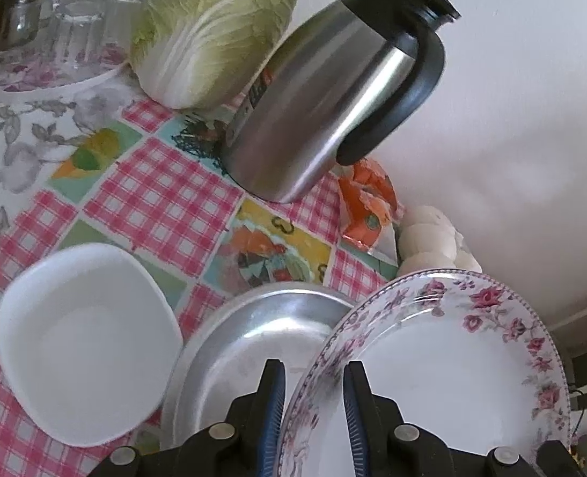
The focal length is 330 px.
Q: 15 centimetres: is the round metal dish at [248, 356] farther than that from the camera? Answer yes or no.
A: Yes
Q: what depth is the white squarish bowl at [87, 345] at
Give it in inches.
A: 7.6
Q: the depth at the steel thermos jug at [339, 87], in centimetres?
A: 26.6
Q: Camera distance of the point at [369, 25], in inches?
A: 8.9
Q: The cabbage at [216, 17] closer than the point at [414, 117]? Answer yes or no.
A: Yes
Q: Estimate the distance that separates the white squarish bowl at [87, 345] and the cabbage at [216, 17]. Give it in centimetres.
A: 28.6
